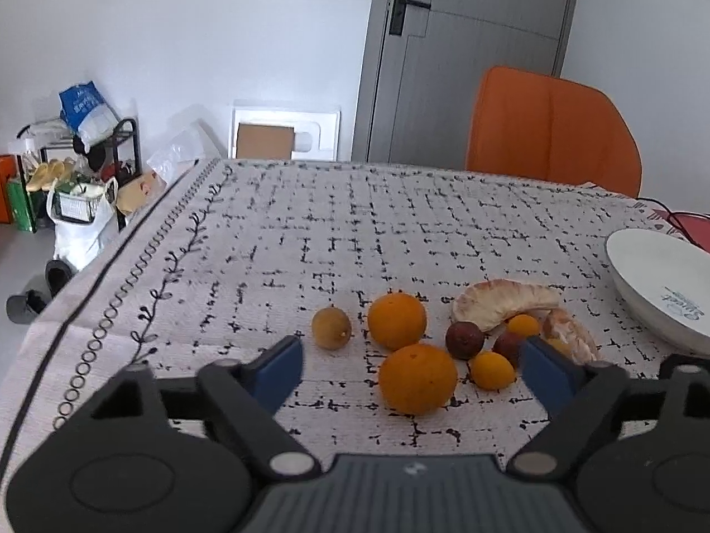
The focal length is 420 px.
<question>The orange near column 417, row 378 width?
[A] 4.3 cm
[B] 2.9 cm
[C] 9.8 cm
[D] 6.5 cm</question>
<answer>A</answer>
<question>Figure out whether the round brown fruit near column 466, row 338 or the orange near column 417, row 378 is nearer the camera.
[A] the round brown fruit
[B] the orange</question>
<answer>B</answer>
